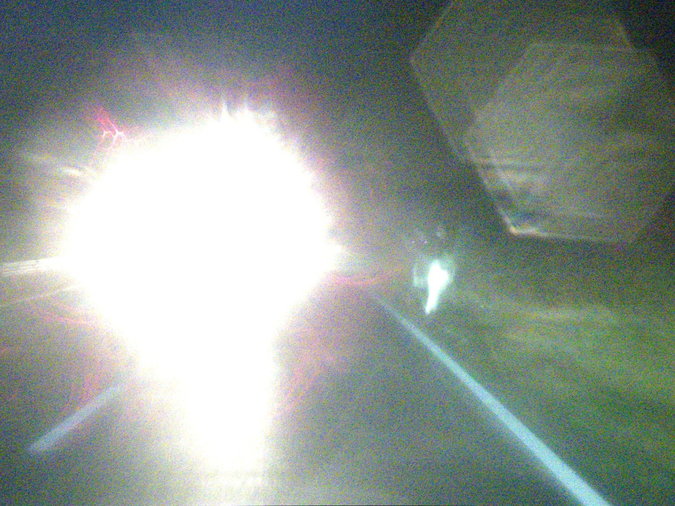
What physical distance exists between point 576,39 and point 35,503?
76.1 feet

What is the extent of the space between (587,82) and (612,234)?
718 cm

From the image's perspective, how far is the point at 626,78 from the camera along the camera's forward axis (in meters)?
31.5

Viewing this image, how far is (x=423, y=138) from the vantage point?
199 feet

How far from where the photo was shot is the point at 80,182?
50.8 meters

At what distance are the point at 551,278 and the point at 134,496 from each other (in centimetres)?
1760

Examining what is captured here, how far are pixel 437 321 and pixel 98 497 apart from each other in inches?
588

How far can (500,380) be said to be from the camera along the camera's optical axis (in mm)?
14684

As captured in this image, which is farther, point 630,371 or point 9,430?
point 630,371

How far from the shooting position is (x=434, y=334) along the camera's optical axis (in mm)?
21145

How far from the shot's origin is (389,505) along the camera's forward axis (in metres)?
8.08

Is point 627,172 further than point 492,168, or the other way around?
point 492,168

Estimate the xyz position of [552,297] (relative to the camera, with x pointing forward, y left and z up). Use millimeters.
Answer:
(23880, -3560, -724)

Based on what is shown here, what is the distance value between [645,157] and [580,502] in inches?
790

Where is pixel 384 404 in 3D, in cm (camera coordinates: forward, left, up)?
(1269, -41, -132)

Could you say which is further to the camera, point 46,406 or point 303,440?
point 46,406

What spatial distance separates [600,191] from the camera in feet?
84.3

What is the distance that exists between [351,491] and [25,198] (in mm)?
25626

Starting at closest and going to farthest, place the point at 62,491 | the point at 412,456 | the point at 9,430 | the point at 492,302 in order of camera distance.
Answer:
the point at 62,491
the point at 412,456
the point at 9,430
the point at 492,302

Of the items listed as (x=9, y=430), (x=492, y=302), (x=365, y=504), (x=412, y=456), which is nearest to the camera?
(x=365, y=504)

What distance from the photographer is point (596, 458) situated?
9808 millimetres

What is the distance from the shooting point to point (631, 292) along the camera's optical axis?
19778mm

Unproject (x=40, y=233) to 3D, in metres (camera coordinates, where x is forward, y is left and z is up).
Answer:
(38.74, 7.95, 0.51)
